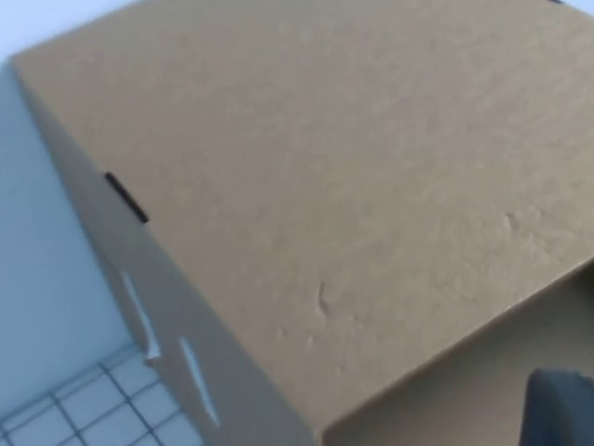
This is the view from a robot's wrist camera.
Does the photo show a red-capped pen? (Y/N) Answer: N.
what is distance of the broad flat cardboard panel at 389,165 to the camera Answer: ~39.5 cm.
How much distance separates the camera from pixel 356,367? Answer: ~31.6 cm.
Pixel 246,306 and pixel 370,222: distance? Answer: ~6.9 cm.
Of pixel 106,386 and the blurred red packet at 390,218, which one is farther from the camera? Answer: I'd need a view that shows the blurred red packet, and this one doesn't.
